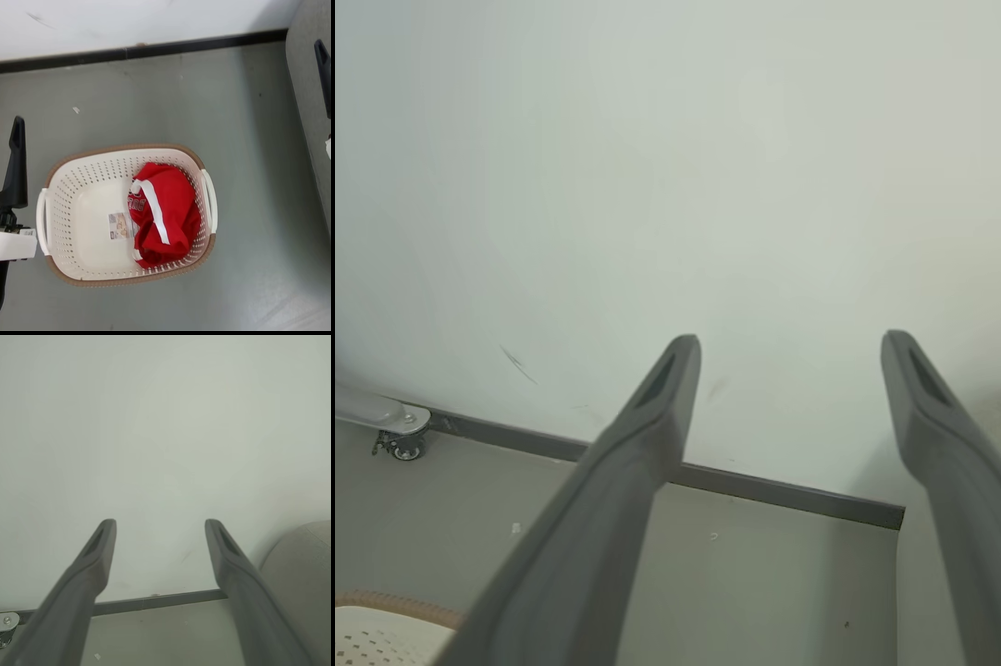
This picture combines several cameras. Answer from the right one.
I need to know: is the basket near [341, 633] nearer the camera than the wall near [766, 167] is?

No.

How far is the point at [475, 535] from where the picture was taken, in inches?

It's about 25.4 in away.

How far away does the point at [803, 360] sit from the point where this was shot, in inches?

18.4 in or so.

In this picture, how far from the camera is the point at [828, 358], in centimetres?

The depth is 45.1 cm.

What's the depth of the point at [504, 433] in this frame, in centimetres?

I'd say 74.8 cm.

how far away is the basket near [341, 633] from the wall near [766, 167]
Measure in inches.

I get 21.5 in.

